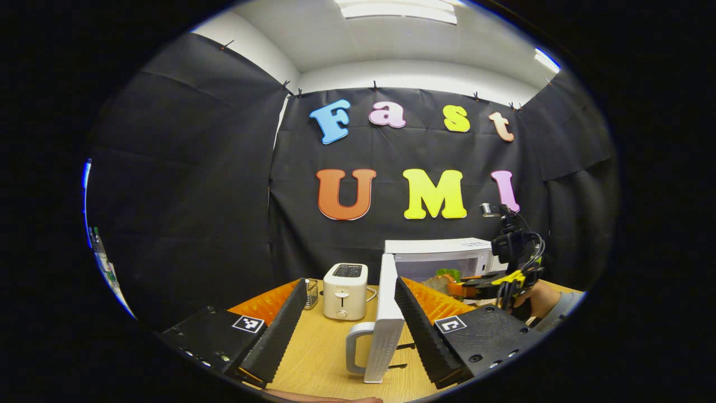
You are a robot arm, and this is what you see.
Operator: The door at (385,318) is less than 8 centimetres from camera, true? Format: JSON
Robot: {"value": false}
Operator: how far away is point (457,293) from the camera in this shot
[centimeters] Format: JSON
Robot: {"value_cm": 21.9}
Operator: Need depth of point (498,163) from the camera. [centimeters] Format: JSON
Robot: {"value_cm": 82.7}
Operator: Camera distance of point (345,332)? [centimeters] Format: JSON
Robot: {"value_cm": 35.6}
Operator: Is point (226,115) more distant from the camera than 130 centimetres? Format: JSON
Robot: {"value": false}
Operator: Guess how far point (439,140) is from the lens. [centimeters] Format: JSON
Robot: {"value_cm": 92.2}
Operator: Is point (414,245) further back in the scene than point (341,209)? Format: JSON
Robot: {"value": false}
